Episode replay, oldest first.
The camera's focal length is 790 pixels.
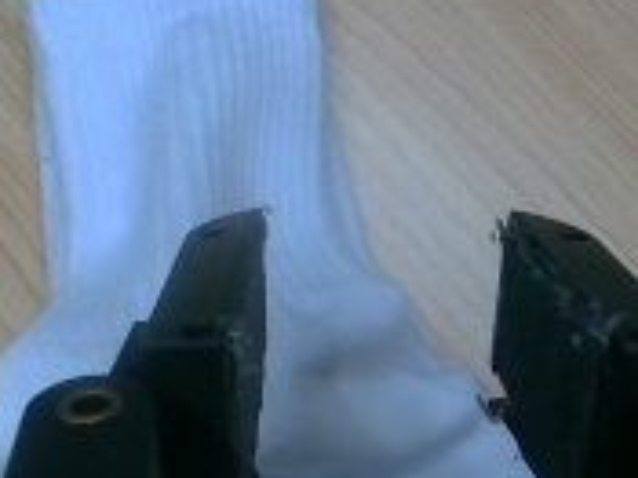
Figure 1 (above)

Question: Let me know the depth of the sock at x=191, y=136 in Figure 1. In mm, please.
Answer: ~188 mm

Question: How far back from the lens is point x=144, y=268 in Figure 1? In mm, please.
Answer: ~174 mm

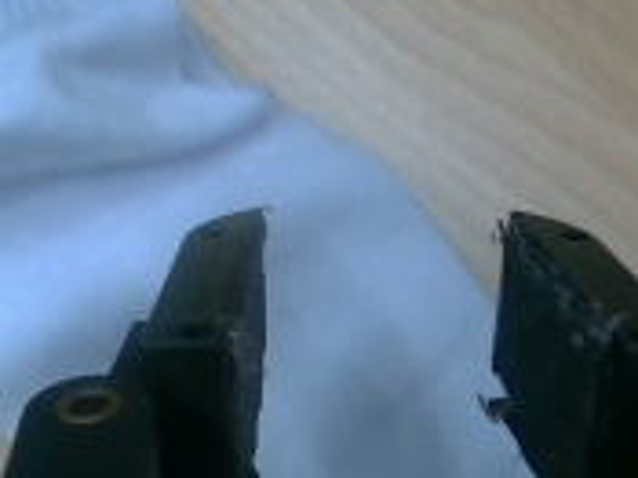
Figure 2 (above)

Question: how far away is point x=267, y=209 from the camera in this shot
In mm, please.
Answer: ~155 mm

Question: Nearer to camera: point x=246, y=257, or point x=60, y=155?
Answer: Point x=246, y=257

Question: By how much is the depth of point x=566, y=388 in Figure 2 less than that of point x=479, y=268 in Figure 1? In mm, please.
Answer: 101 mm

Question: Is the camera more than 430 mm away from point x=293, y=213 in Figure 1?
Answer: No

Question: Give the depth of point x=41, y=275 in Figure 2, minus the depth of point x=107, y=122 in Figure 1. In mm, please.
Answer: -50 mm

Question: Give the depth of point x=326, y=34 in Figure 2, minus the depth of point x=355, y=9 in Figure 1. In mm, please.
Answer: -36 mm

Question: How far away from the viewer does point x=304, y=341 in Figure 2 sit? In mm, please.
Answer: ~147 mm

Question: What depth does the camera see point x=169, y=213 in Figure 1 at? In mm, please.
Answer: ~181 mm

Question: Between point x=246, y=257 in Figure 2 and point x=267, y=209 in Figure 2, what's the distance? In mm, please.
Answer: ~62 mm

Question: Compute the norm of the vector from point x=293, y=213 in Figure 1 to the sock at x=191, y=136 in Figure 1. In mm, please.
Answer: ~31 mm

